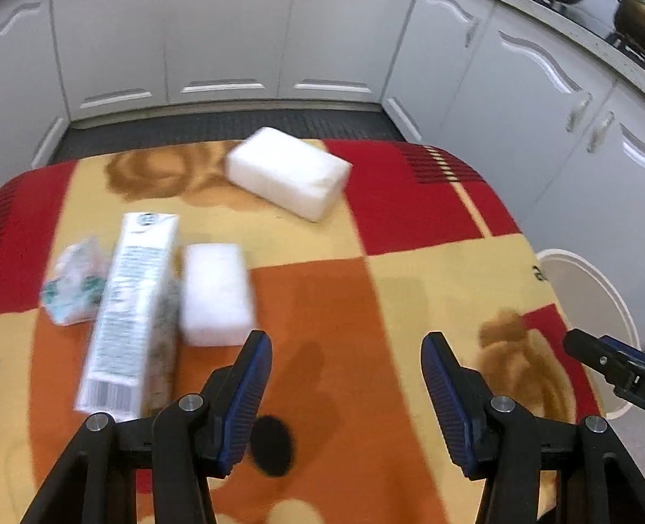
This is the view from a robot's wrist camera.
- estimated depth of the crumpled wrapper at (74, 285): 0.174 m
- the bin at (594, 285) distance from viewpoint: 0.412 m
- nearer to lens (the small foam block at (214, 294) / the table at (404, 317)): the small foam block
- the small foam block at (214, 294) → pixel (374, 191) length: 0.182 m
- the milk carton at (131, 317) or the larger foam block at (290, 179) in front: the milk carton
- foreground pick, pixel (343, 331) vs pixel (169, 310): pixel (169, 310)
